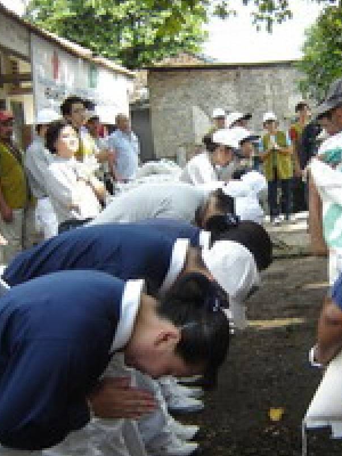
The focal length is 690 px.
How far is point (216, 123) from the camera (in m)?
9.34
